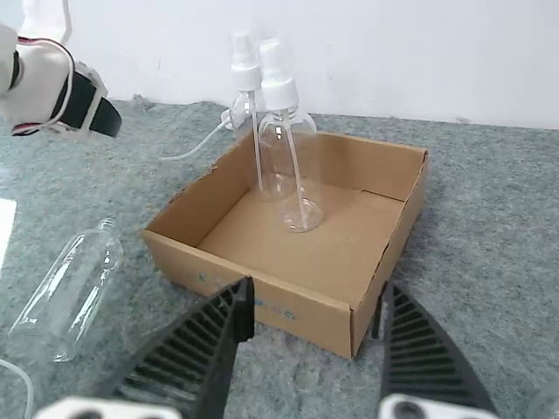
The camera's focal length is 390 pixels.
<question>Depth-wise, which is further back, the bottles located at (292, 158) or the surface at (197, 375)? Reply in plain English.</question>
<answer>Probably the bottles located at (292, 158).</answer>
<question>Depth estimate for the box located at (263, 288), please. I need it in metres. Reply in plain English.</question>
<answer>I'd estimate 0.279 m.</answer>
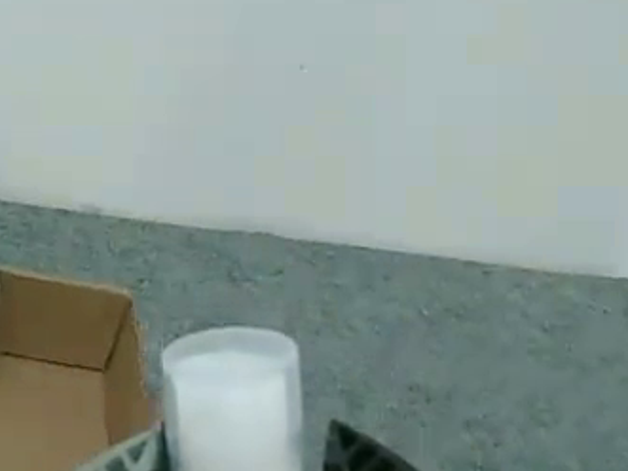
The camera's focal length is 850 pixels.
<question>Depth estimate for the white wall located at (437, 42), please. I need it in metres. Reply in plain English.</question>
<answer>I'd estimate 0.603 m.</answer>
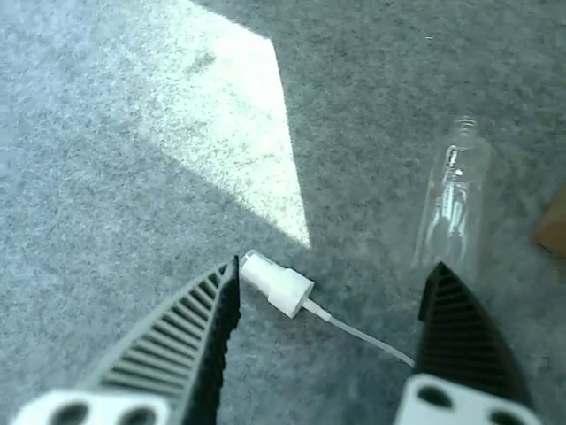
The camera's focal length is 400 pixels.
<question>Depth estimate for the surface at (327, 220), please. I need it in metres. Reply in plain English.</question>
<answer>I'd estimate 0.223 m.</answer>
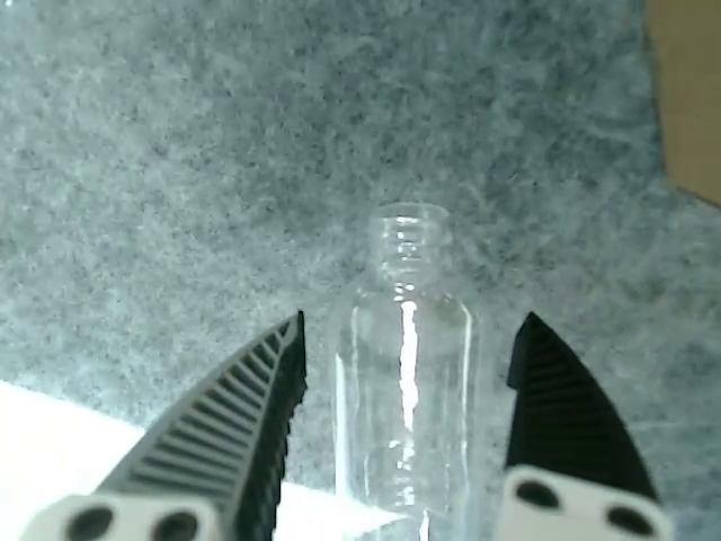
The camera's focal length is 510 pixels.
<question>Depth estimate for the surface at (308, 435), please. I need it in metres. Reply in plain English.</question>
<answer>I'd estimate 0.169 m.</answer>
